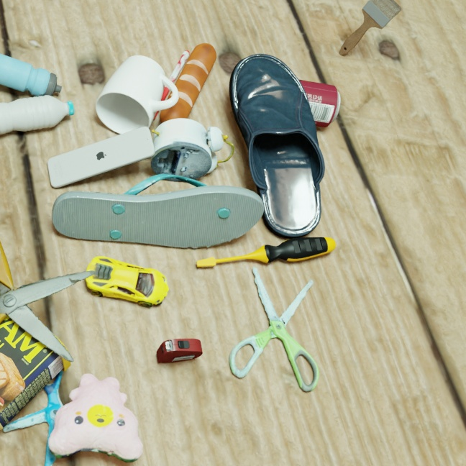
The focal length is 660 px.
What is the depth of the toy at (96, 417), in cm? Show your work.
Edges: (48, 444), (142, 444)
Actual span across the view: about 10.4 cm
Apparent span = 142 - 48 = 94 px
Depth = focal length * actual span / apparent span = 660 * 10.4 / 94 = 73.0 cm
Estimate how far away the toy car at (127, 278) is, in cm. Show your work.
Edges: (86, 270), (168, 291)
Actual span across the view: about 10.5 cm
Apparent span = sqrt((168 - 86)^2 + (291 - 270)^2) = 85 px
Depth = focal length * actual span / apparent span = 660 * 10.5 / 85 = 81.5 cm
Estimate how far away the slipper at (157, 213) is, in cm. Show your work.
Edges: (54, 200), (260, 218)
Actual span across the view: about 26.8 cm
Apparent span = sqrt((260 - 54)^2 + (218 - 200)^2) = 207 px
Depth = focal length * actual span / apparent span = 660 * 26.8 / 207 = 85.4 cm
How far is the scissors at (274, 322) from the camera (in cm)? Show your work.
Edges: (309, 280), (309, 391)
Actual span across the view: about 14.1 cm
Apparent span = 391 - 280 = 111 px
Depth = focal length * actual span / apparent span = 660 * 14.1 / 111 = 83.8 cm
